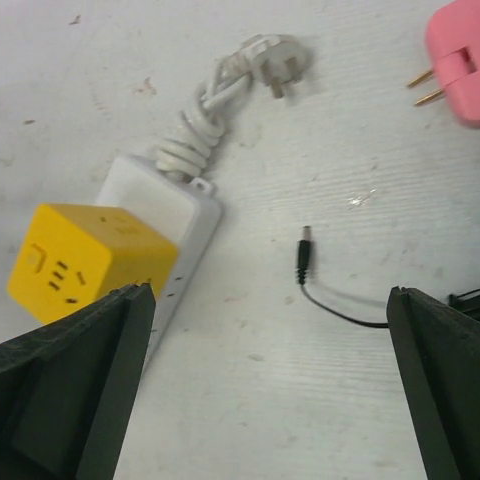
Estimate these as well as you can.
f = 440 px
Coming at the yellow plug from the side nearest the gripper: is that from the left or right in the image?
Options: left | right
right
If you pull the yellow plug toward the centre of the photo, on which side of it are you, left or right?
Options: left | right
right
